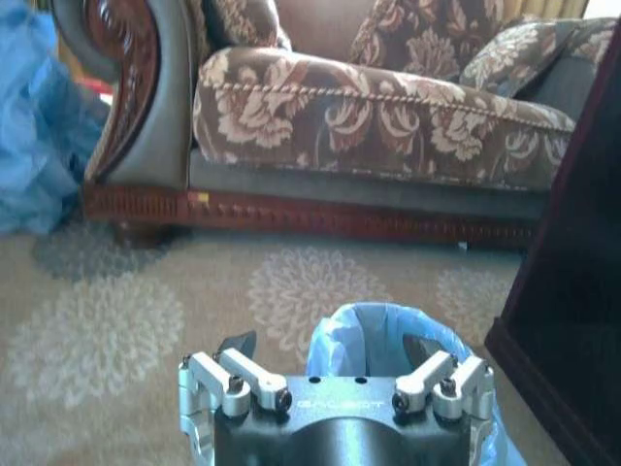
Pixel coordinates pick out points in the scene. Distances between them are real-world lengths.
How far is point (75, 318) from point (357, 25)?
1.54m

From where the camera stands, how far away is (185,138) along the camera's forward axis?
2.817 ft

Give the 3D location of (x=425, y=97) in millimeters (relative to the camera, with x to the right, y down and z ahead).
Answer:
(323, -305, 923)

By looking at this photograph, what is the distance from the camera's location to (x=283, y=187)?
98.0 cm

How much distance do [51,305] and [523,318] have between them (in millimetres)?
1165

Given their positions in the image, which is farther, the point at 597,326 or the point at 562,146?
the point at 562,146

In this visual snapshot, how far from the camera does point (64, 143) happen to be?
1017 millimetres

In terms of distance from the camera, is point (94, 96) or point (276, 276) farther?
point (94, 96)

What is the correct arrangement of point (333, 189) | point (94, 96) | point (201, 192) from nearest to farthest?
point (201, 192)
point (333, 189)
point (94, 96)

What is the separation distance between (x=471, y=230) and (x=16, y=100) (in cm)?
151.3

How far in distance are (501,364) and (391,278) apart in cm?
37.3

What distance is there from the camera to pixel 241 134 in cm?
80.9

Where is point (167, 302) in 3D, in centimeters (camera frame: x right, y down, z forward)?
(-38.1, 12.8, 81.2)

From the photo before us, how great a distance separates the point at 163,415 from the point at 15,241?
0.66m

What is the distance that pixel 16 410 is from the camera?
55.2 cm

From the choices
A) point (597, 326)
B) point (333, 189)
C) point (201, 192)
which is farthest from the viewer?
point (333, 189)

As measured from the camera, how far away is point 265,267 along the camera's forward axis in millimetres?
1006

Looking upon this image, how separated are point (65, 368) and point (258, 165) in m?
0.54

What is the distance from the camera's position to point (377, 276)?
1.08 meters

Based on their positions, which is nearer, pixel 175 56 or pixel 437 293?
pixel 175 56

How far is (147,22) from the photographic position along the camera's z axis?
0.75 m

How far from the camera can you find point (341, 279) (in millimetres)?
1033

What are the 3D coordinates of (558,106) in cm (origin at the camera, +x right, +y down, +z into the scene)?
(95.2, -38.2, 122.9)
